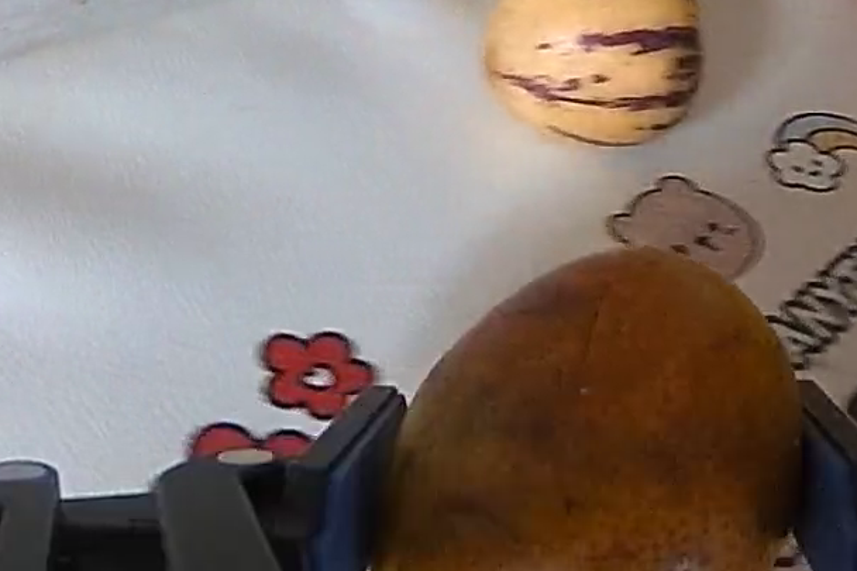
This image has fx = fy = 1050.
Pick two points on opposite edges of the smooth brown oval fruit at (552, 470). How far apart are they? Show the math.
True size ≈ 4.8 cm
Edges: (392, 470), (799, 470)
Size in the image = 799 - 392 = 407 px
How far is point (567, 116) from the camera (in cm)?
24.4
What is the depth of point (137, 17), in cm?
24.8
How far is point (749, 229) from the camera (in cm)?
25.6
